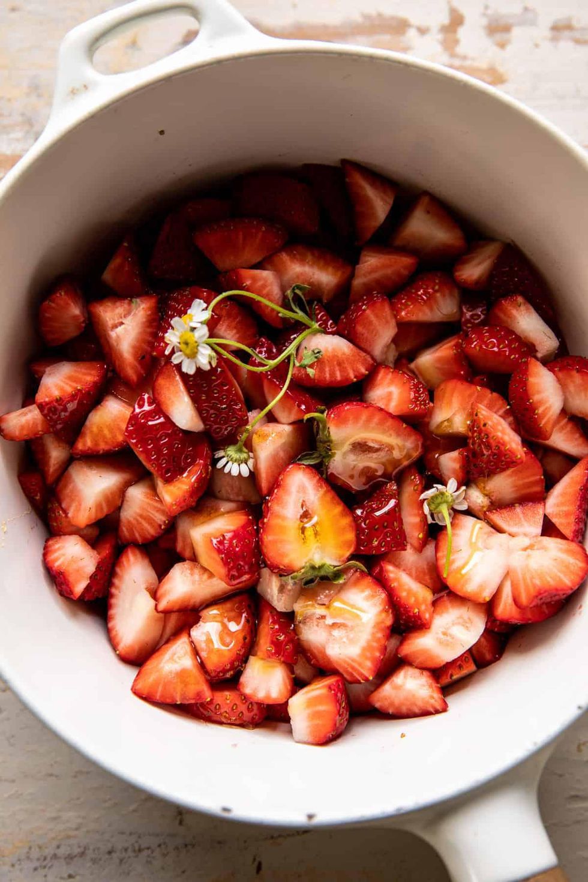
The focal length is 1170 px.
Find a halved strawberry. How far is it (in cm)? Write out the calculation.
Pixel: (368, 444)
Edges: (330, 442), (422, 448)
Span in pixels = √((422 − 330)² + (448 − 442)²) = 92 px
Real span ≈ 3.5 cm
Distance = focal length × real span / span in pixels = 1170 × 3.5 / 92 = 44.5 cm
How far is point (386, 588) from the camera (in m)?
0.446
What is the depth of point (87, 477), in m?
0.453
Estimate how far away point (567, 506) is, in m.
0.444
